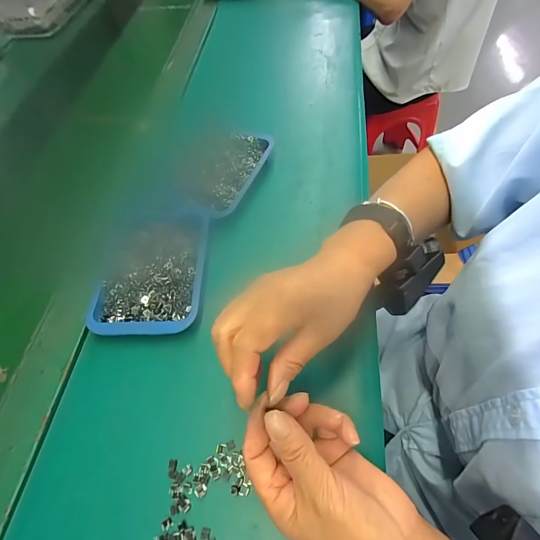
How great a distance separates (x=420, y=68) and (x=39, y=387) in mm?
1050

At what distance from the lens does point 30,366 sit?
32.6 centimetres

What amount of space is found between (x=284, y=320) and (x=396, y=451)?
308 mm

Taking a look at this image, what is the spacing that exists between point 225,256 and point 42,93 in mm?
752

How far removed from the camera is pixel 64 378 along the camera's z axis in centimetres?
31.6

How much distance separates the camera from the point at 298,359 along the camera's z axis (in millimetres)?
209

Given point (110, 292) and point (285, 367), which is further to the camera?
point (110, 292)

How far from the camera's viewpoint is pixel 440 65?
841 mm

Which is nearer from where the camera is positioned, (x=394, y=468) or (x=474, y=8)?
(x=394, y=468)

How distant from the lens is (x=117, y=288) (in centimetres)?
34.2

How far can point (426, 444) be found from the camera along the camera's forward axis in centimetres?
34.2

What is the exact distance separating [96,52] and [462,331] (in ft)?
3.522

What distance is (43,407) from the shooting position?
30.3cm

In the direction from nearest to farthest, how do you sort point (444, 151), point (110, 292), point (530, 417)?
point (530, 417) < point (444, 151) < point (110, 292)

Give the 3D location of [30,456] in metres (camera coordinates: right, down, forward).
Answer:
(-0.213, 0.166, 0.282)

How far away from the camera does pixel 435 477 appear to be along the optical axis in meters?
0.326

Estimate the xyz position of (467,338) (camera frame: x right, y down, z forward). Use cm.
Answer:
(16.0, 5.5, 25.8)

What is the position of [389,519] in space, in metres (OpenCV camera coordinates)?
(0.070, 0.146, 0.187)

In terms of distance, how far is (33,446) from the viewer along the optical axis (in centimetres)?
28.6

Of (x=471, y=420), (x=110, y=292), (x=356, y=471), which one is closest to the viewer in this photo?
(x=356, y=471)

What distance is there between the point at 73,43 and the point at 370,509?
3.525ft

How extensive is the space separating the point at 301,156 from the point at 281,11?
449 mm

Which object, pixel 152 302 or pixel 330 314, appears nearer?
pixel 330 314
